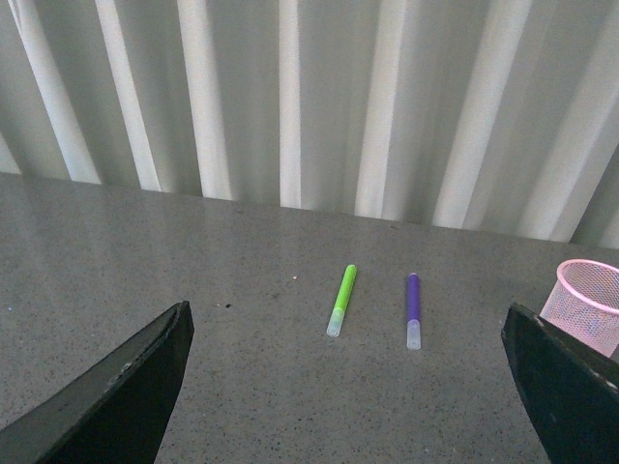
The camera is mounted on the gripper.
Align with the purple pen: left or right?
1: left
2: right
2
